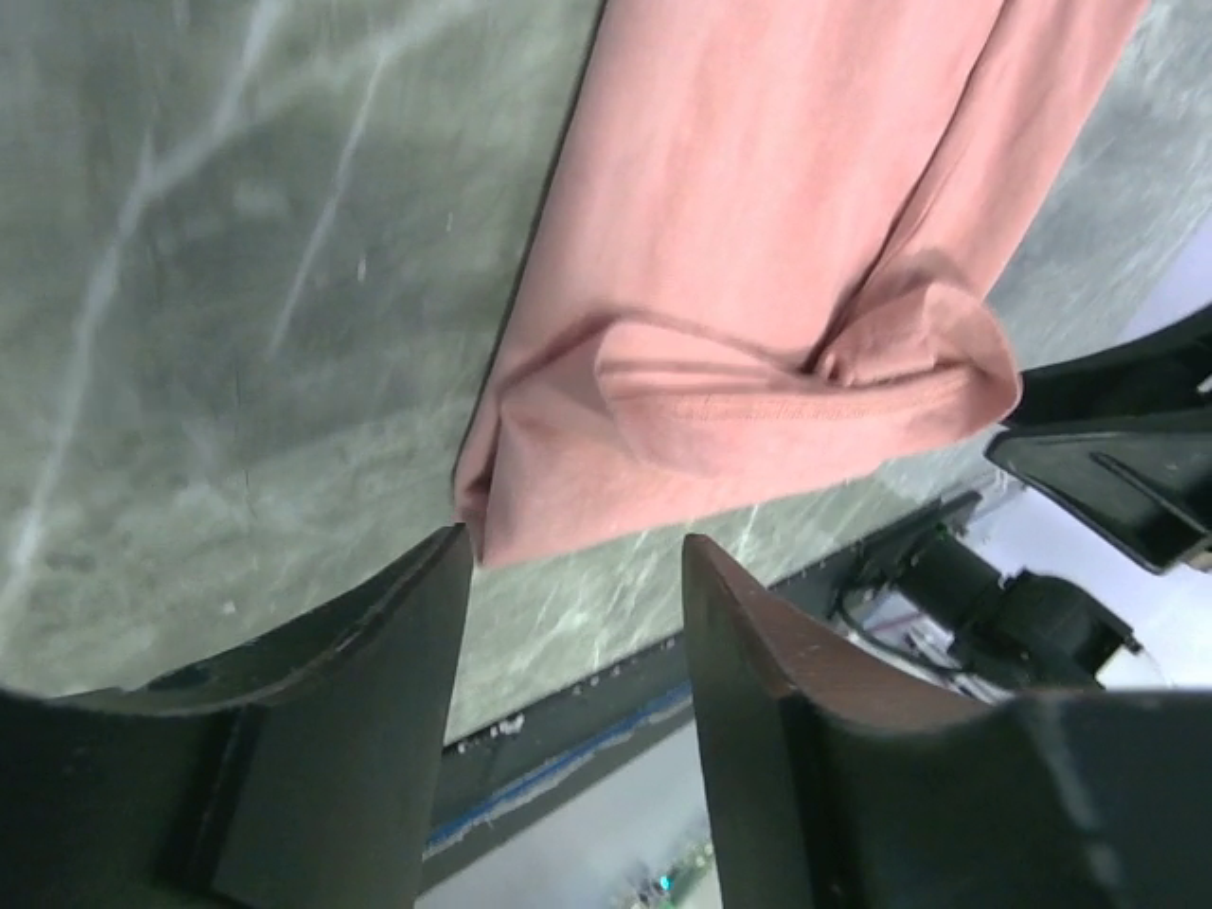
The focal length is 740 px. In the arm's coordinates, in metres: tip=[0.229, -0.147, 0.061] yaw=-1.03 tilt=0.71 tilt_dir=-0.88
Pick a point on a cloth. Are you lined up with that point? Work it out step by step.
Cloth: pixel (798, 188)
Going straight down, the gripper lands at: (435, 409)
Gap right in the image ≈ 0.115 m
Gap up in the image ≈ 0.027 m
Image right, in the arm's axes = (cos(yaw), sin(yaw)) = (cos(-1.03), sin(-1.03)) = (0.515, -0.857)
Image up, in the arm's axes = (-sin(yaw), cos(yaw)) = (0.857, 0.515)
Move = gap right · image right + gap up · image up = 0.115 · (0.515, -0.857) + 0.027 · (0.857, 0.515) = (0.082, -0.085) m
Target = tip + move = (0.229, -0.147) + (0.082, -0.085) = (0.311, -0.232) m
Distance to move = √(0.082² + (-0.085)²) = 0.118 m
Lined up (within 0.02 m)? 0.118 ≥ 0.02, so no
